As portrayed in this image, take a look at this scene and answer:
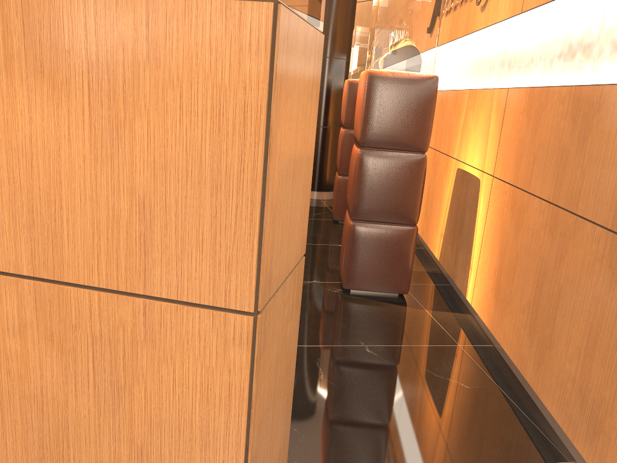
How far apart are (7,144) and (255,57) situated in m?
0.49

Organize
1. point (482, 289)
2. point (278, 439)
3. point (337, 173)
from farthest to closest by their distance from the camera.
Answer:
point (337, 173)
point (482, 289)
point (278, 439)

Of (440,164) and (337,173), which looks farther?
(337,173)

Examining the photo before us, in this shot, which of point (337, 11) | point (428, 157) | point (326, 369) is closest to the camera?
point (326, 369)

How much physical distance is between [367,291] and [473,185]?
3.35 ft

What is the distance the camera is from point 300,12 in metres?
0.97

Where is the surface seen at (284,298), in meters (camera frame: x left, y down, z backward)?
(0.05, 0.14, -1.14)

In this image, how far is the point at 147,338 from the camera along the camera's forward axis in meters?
0.99

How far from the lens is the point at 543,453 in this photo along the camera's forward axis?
7.07 ft

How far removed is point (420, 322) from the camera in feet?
10.9

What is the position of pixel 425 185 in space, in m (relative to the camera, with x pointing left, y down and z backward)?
(-1.11, -0.43, -5.04)

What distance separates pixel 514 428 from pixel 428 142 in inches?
71.8

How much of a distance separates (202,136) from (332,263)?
353 cm

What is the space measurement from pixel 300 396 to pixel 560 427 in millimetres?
1118

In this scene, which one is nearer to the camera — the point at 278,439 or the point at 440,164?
the point at 278,439

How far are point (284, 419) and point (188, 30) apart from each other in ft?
3.06

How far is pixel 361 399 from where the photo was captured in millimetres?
2425

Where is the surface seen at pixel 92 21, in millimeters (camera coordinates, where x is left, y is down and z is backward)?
(354, -344, -875)

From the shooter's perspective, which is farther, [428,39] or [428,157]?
[428,157]

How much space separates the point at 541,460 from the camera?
2105 mm

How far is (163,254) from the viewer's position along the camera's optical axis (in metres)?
0.95

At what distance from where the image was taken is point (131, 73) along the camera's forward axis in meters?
0.88

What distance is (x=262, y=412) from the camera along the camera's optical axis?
1.07 metres
